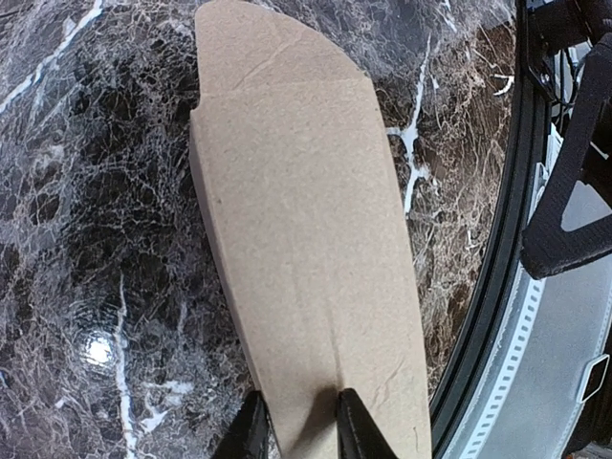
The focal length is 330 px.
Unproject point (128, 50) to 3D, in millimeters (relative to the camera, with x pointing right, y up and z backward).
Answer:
(-92, 98, -144)

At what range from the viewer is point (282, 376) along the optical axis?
84 millimetres

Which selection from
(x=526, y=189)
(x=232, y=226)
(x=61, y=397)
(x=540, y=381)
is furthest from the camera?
(x=540, y=381)

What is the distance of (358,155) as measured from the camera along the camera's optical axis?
0.288 feet

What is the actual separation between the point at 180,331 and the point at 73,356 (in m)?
0.063

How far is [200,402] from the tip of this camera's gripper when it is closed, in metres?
0.102

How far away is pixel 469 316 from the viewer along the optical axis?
240 mm

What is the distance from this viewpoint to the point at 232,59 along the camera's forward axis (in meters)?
0.078

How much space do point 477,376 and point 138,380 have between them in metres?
0.274

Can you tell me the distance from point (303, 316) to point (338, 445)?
0.050 m

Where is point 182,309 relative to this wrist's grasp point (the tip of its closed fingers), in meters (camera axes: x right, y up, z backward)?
(-0.063, 0.013, -0.068)

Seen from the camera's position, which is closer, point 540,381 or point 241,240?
point 241,240

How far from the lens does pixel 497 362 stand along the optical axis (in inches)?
10.18

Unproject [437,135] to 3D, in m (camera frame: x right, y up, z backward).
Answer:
(0.103, 0.071, -0.222)

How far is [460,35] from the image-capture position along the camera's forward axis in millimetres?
236

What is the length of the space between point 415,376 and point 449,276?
15.0 cm

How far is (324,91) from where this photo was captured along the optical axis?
8.4cm

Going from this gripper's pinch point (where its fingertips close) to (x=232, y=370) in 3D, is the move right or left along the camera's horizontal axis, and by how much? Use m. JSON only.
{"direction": "left", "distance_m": 0.039}

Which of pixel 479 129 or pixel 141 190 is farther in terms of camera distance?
pixel 479 129

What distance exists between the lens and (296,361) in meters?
0.086

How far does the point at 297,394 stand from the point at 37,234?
0.147 metres

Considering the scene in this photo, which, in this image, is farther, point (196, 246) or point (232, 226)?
point (196, 246)

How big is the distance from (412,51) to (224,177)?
0.212 m

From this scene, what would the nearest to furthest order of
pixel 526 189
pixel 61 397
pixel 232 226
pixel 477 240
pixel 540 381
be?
pixel 232 226
pixel 61 397
pixel 477 240
pixel 526 189
pixel 540 381

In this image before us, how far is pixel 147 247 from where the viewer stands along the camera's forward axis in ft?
0.504

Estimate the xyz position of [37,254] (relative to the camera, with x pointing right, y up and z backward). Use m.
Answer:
(-0.133, -0.012, -0.131)

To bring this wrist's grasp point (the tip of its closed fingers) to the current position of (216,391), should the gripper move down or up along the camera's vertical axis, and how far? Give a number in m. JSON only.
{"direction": "down", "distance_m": 0.037}
